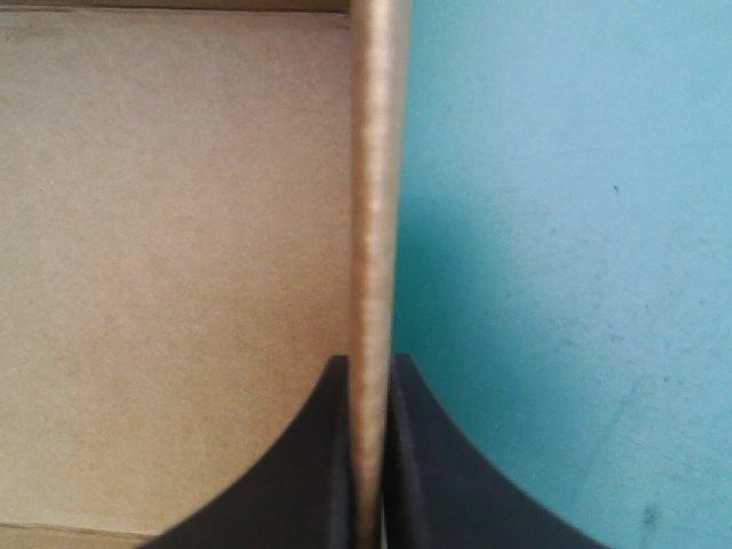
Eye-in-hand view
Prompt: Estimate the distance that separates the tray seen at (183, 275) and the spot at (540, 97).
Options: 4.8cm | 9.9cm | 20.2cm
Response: 20.2cm

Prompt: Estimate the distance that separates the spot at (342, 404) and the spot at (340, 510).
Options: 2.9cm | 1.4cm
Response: 2.9cm

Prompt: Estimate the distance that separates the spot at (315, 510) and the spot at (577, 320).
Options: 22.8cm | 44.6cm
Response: 22.8cm

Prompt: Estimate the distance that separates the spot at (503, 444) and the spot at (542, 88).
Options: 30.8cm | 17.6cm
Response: 17.6cm

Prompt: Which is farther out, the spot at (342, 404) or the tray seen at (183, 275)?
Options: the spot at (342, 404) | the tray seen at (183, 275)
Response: the tray seen at (183, 275)

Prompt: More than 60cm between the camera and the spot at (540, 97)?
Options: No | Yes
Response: No

